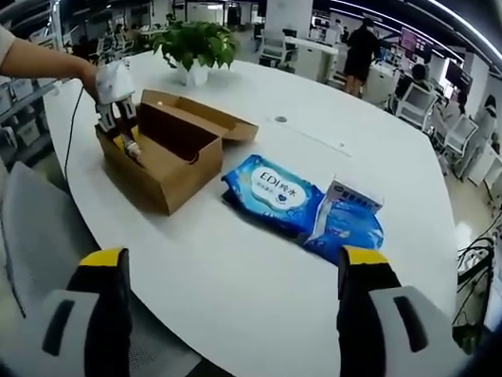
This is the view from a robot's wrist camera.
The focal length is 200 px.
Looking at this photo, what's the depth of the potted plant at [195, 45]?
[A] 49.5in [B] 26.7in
[B]
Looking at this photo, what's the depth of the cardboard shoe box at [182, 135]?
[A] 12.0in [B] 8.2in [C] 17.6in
[C]
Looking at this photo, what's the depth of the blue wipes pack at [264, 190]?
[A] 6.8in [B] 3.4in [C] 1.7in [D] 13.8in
[D]
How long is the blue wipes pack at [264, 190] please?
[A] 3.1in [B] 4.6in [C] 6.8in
[C]
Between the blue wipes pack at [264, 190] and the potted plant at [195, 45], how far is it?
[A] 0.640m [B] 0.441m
[A]
